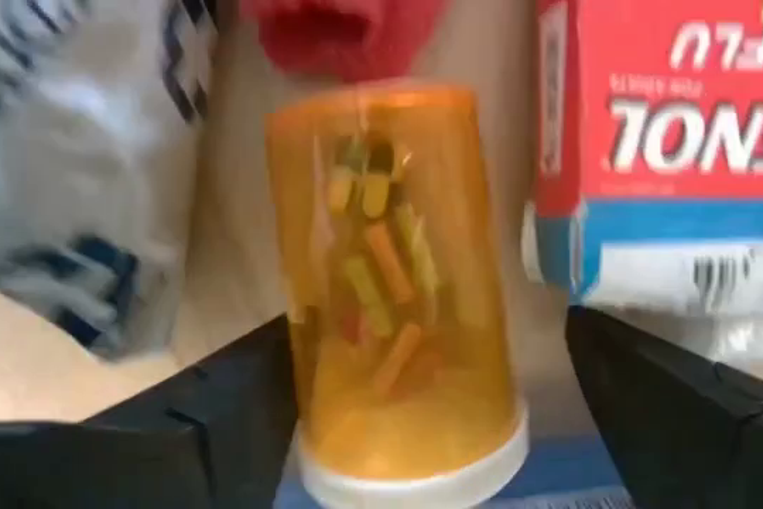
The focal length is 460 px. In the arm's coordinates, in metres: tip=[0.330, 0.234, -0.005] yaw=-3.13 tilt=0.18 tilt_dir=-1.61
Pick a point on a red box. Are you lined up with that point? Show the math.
Red box: at (707, 127)
Going straight down, the gripper lands at: (454, 333)
Error right in the image: about 0.041 m
Error up in the image: about 0.046 m
Image right, in the arm's axes = (cos(yaw), sin(yaw)) = (cos(-3.13), sin(-3.13)) = (-1.000, -0.012)
Image up, in the arm's axes = (-sin(yaw), cos(yaw)) = (0.012, -1.000)
Move = error right * image right + error up * image up = 0.041 * (-1.000, -0.012) + 0.046 * (0.012, -1.000) = (-0.040, -0.046) m
New position = tip + move = (0.330, 0.234) + (-0.040, -0.046) = (0.290, 0.188) m
Distance to move = sqrt((-0.040)^2 + (-0.046)^2) = 0.061 m
Lined up (within 0.02 m)? 0.061 >= 0.02, so no
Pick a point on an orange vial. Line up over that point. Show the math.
Orange vial: at (389, 269)
Going straight down, the gripper lands at: (454, 333)
Error right in the image: about -0.014 m
Error up in the image: about 0.022 m
Image right, in the arm's axes = (cos(yaw), sin(yaw)) = (cos(-3.13), sin(-3.13)) = (-1.000, -0.012)
Image up, in the arm's axes = (-sin(yaw), cos(yaw)) = (0.012, -1.000)
Move = error right * image right + error up * image up = -0.014 * (-1.000, -0.012) + 0.022 * (0.012, -1.000) = (0.014, -0.022) m
New position = tip + move = (0.330, 0.234) + (0.014, -0.022) = (0.344, 0.212) m
Distance to move = sqrt(0.014^2 + (-0.022)^2) = 0.026 m
Lined up to begin with (within 0.02 m)? 0.026 >= 0.02, so no
